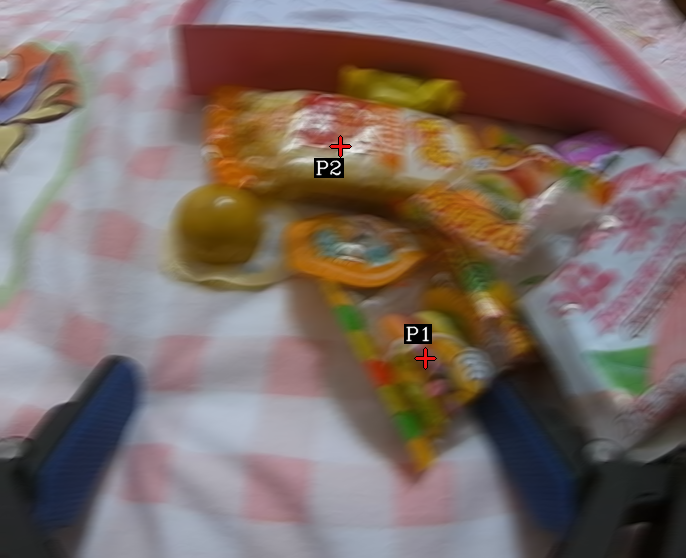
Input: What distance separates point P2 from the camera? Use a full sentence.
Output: The depth of point P2 is 12 centimeters.
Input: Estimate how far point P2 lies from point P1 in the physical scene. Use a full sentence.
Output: The direct distance between point P1 and point P2 works out to 7 centimeters.
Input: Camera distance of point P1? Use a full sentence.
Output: Point P1 has a depth from the camera of 9 centimeters.
